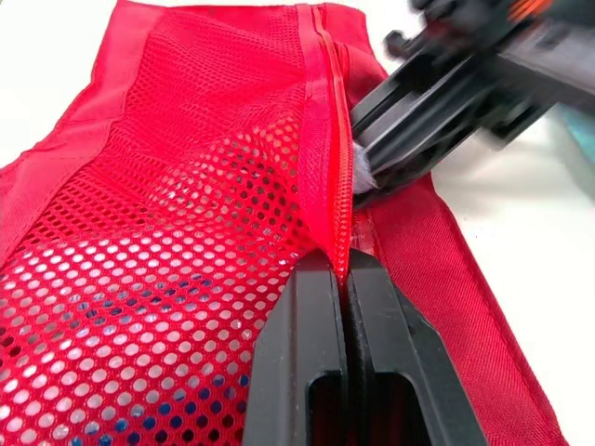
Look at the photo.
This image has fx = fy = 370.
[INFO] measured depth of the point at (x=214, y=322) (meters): 0.092
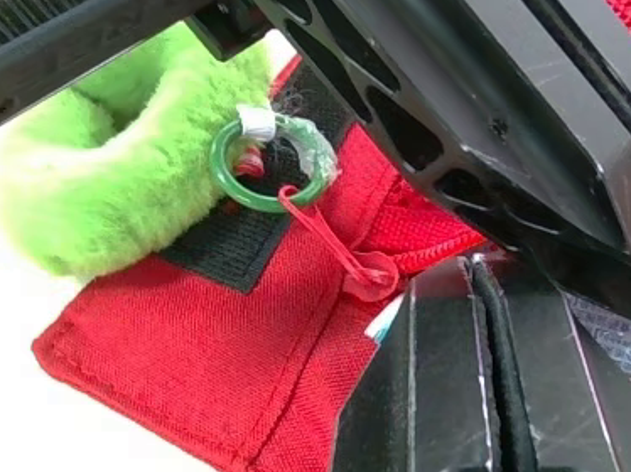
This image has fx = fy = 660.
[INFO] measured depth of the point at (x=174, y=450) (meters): 0.128
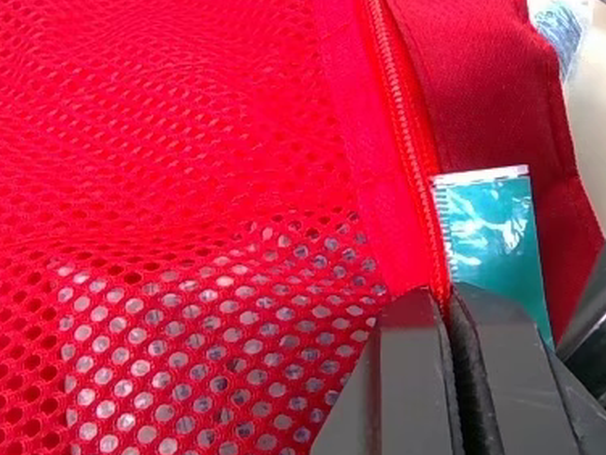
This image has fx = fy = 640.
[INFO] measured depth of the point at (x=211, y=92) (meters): 0.143
